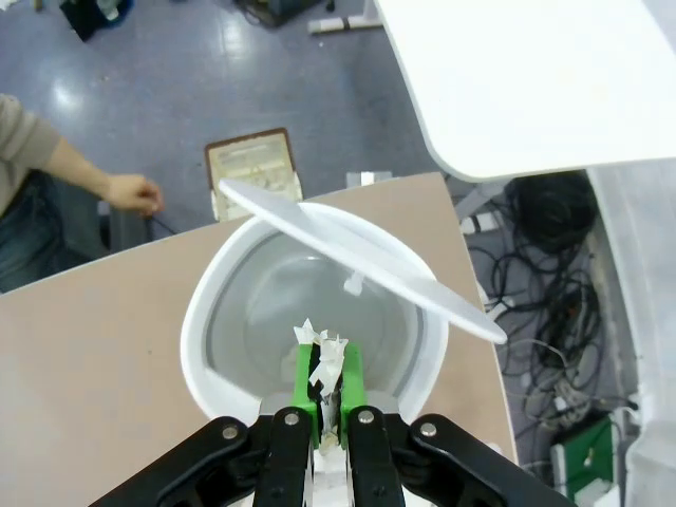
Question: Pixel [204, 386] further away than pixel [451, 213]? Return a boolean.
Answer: false

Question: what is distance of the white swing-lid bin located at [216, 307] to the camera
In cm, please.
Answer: approx. 20.6 cm

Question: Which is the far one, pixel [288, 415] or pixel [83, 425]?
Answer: pixel [83, 425]

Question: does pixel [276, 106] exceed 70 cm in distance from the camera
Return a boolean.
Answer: true

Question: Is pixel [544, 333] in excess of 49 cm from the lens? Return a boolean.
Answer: true

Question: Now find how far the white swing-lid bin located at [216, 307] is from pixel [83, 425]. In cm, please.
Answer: approx. 24.5 cm

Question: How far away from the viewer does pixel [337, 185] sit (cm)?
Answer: approx. 125.4 cm

